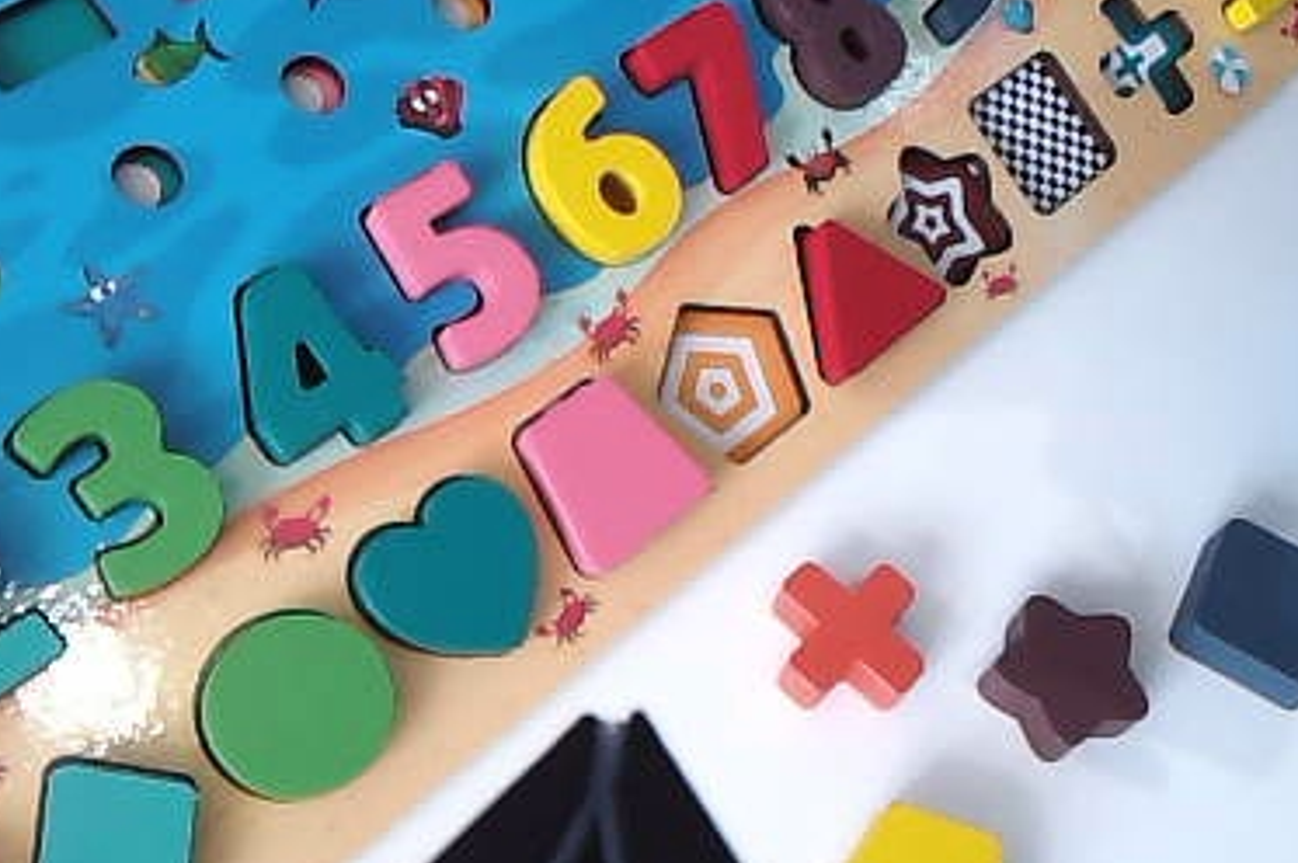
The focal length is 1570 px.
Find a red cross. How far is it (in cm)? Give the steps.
Location: (850, 635)
Edge pixels: (791, 635), (909, 635)
Span in the image = 909 − 791 = 118 px
Real span ≈ 2.4 cm
Distance from the camera = focal length × real span / span in the image = 1570 × 2.4 / 118 = 31.9 cm
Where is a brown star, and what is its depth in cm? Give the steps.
Location: (1070, 673)
Edge pixels: (1015, 616), (1122, 730)
Span in the image = √((1122 − 1015)² + (730 − 616)²) = 156 px
Real span ≈ 3.1 cm
Distance from the camera = focal length × real span / span in the image = 1570 × 3.1 / 156 = 31.2 cm
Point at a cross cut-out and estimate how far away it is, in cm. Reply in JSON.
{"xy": [1153, 50], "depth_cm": 40.9}
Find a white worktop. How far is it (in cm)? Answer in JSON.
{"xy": [1226, 360], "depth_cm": 38.5}
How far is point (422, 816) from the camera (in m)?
0.297
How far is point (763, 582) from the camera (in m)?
0.333
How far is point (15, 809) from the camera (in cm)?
27.1
